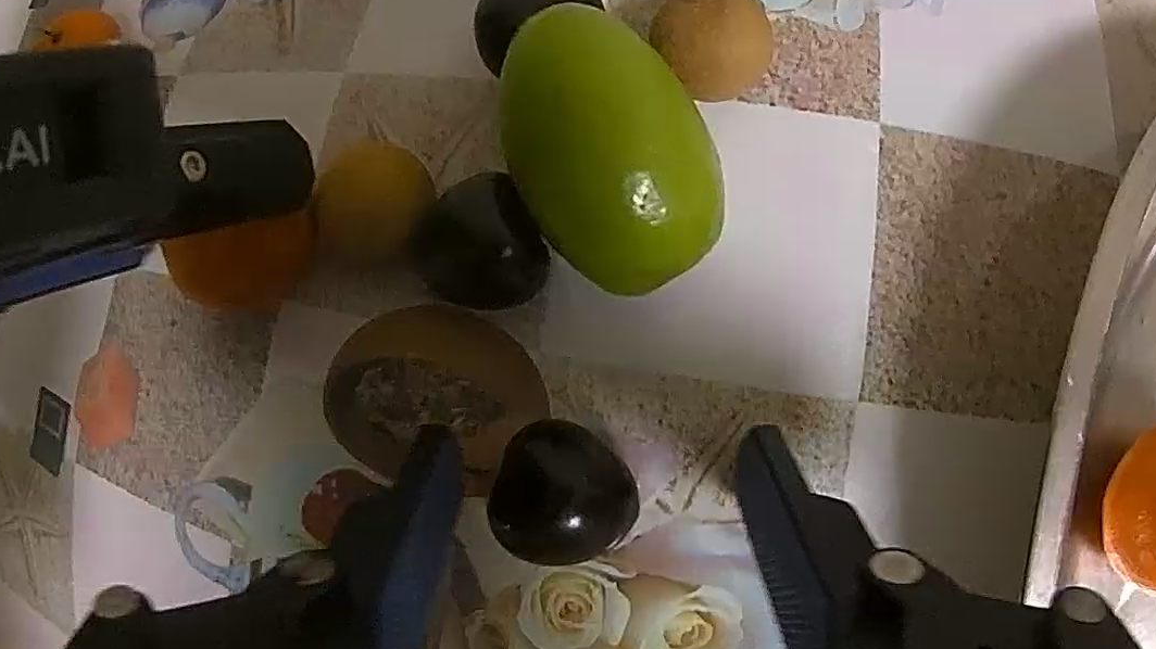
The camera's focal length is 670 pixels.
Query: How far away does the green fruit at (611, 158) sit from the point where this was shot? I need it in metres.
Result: 0.110 metres
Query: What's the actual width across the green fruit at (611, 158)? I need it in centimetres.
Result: 3.4 centimetres
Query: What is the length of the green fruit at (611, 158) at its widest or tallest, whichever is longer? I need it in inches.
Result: 2.2 inches
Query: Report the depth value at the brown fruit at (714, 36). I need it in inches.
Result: 5.0 inches
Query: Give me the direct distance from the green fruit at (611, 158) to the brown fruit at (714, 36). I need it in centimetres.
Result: 4.0 centimetres
